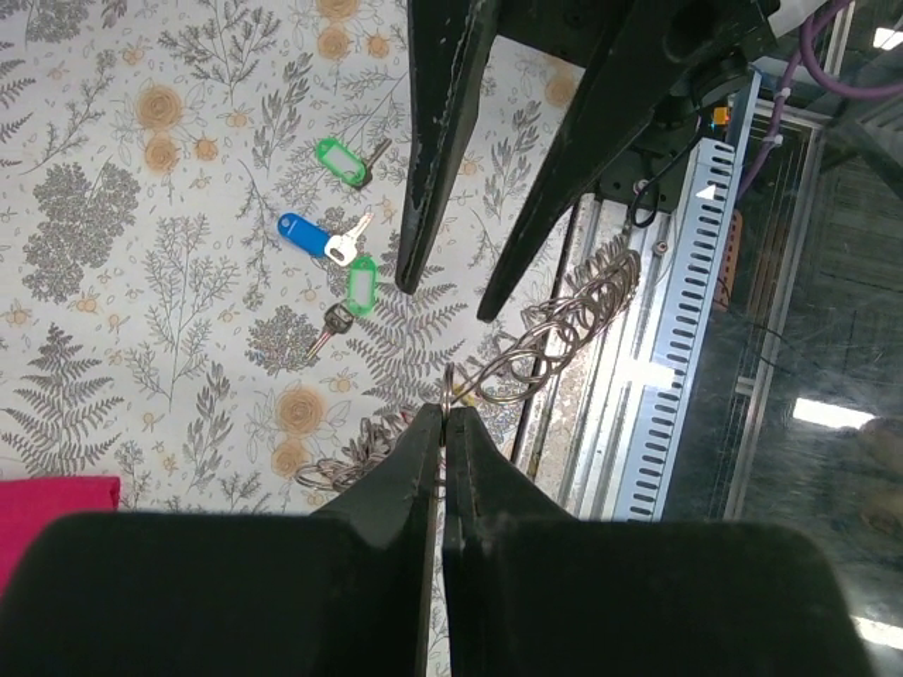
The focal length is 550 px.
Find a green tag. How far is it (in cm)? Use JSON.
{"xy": [333, 155], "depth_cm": 46.5}
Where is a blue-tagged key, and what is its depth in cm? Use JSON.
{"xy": [297, 229], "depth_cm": 45.4}
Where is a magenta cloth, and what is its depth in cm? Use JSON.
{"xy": [33, 504], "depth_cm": 43.3}
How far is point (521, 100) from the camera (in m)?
0.473
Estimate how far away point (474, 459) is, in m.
0.100
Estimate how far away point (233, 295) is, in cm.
46.2
